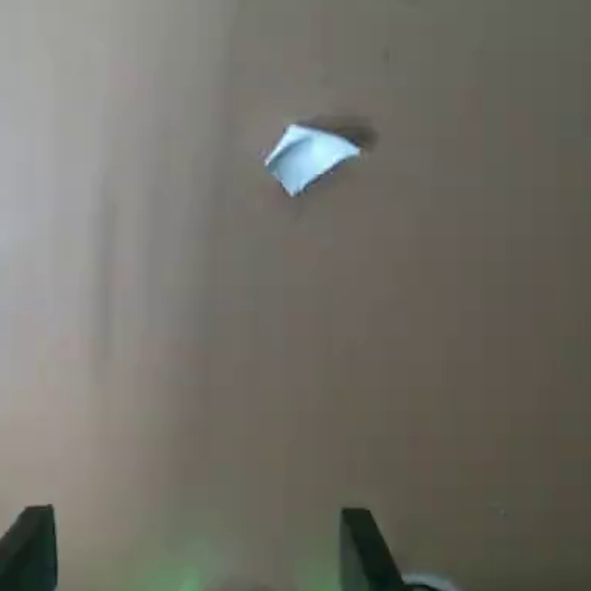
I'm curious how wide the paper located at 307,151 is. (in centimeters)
5.9 centimeters.
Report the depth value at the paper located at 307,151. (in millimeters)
498 millimeters.
